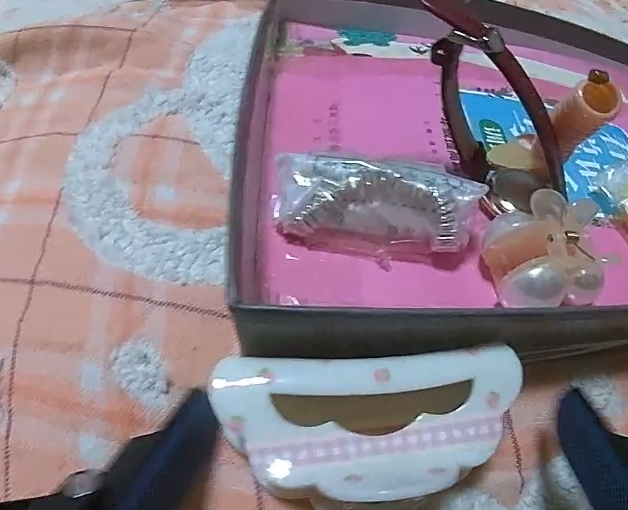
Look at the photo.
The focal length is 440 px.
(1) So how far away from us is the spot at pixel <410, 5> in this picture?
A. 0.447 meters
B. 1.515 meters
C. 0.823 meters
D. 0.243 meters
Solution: D.
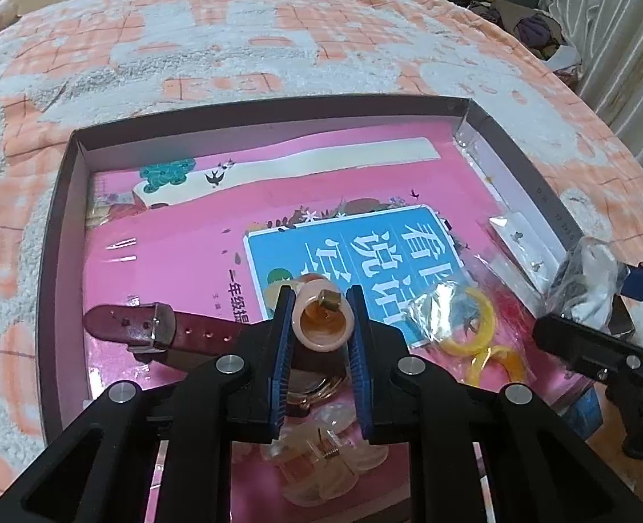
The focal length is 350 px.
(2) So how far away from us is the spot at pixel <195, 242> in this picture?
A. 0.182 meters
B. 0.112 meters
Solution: A.
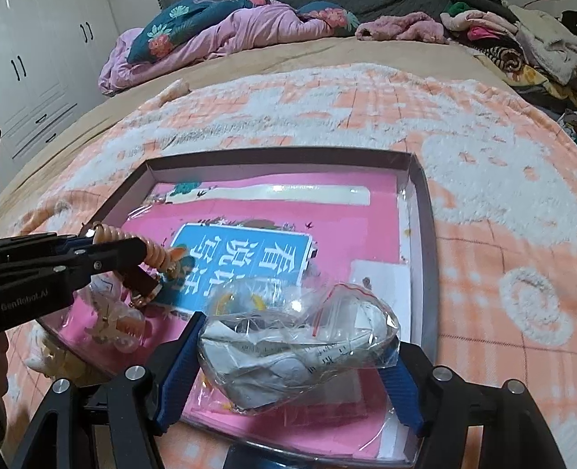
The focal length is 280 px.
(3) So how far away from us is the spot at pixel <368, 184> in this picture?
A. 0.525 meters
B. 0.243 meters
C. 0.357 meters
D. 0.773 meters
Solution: B.
